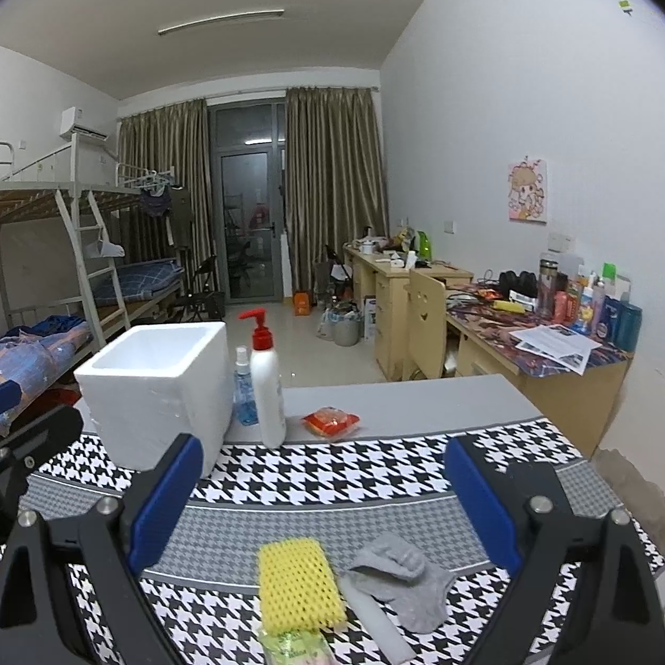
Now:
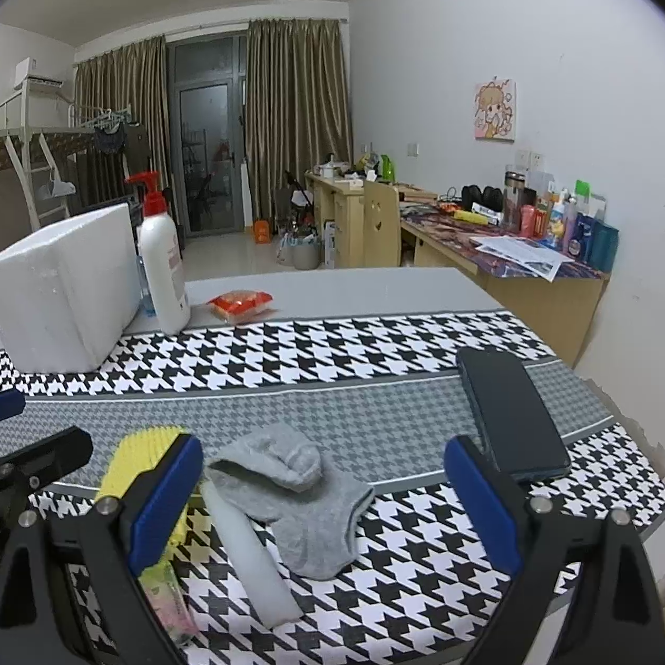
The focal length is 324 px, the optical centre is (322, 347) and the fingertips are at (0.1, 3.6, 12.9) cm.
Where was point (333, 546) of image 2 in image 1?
[433, 612]
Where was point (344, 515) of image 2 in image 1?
[439, 593]
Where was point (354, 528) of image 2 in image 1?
[445, 600]
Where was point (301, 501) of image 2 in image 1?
[409, 586]
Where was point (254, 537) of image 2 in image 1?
[381, 612]
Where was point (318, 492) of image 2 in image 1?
[420, 579]
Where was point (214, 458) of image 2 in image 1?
[352, 564]
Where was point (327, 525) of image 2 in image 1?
[428, 600]
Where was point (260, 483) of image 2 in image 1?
[381, 577]
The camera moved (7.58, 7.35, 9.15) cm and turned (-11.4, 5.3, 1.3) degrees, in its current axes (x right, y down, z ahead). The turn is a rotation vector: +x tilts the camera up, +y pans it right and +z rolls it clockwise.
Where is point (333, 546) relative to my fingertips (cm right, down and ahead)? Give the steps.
Same point in image 1: (433, 612)
Lens distortion: too large to triangulate
Estimated depth ≈ 16.0 cm
Right of the camera ≈ 0.6 cm
Down from the camera ≈ 11.3 cm
Offset = (right, down, depth) - fingertips = (0.6, 11.3, 16.0) - (0.1, 3.6, 12.9) = (0.5, 7.7, 3.1) cm
Between the fingers? no
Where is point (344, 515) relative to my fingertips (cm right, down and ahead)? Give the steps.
Same point in image 1: (439, 593)
Lens distortion: too large to triangulate
Estimated depth ≈ 17.4 cm
Right of the camera ≈ 1.3 cm
Down from the camera ≈ 10.0 cm
Offset = (right, down, depth) - fingertips = (1.3, 10.0, 17.4) - (0.1, 3.6, 12.9) = (1.2, 6.4, 4.5) cm
Between the fingers? no
